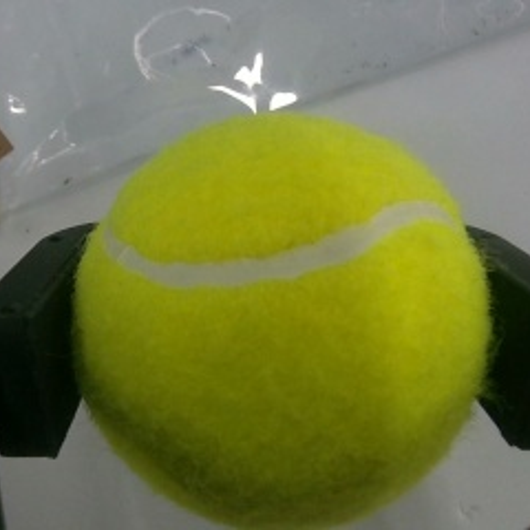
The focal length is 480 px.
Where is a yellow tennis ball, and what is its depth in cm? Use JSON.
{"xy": [281, 294], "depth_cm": 6.3}
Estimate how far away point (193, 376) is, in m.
0.063
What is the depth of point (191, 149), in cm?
7.7
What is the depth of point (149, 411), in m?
0.066
